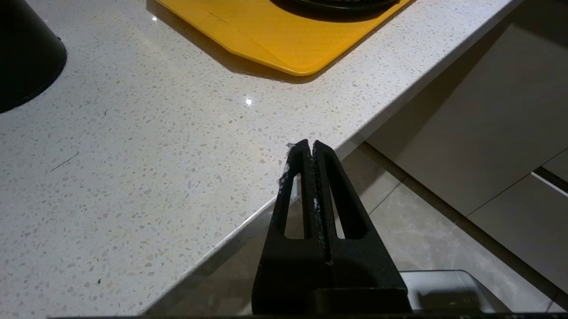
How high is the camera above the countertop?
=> around 20.6 centimeters
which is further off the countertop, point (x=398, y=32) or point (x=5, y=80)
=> point (x=5, y=80)
